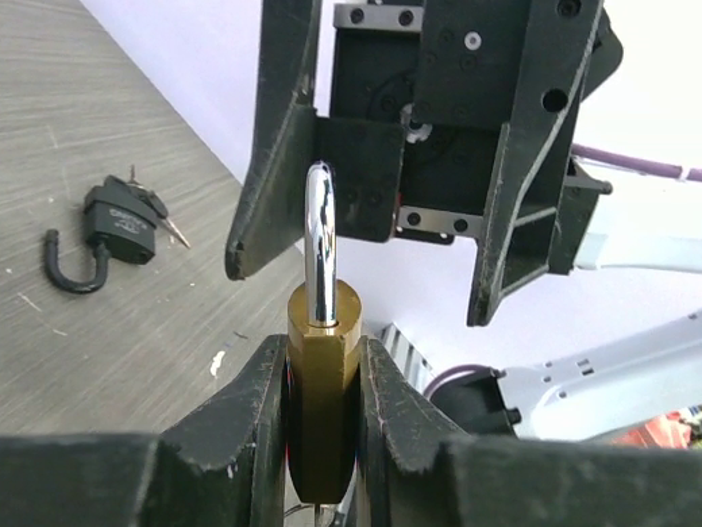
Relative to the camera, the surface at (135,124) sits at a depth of 22 in.
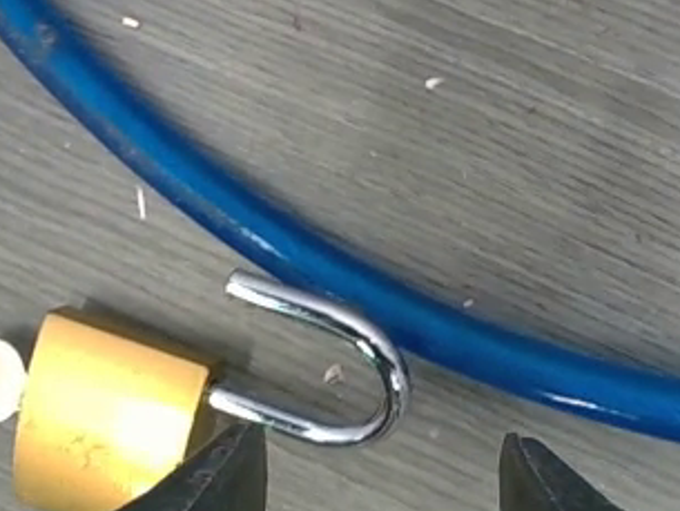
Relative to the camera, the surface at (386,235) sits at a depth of 7 in.
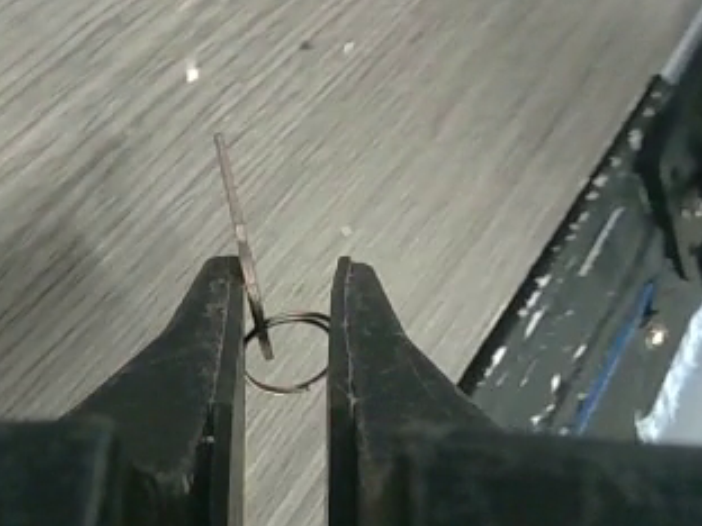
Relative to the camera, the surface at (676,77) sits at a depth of 15 in.
